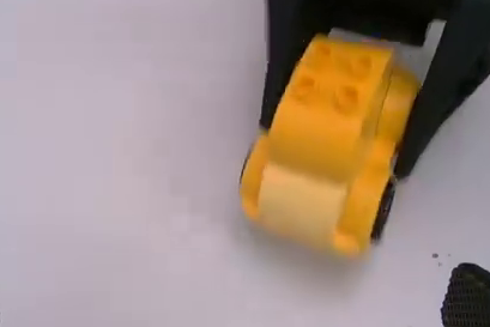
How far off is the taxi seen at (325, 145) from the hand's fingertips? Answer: It measures 8.8 cm.
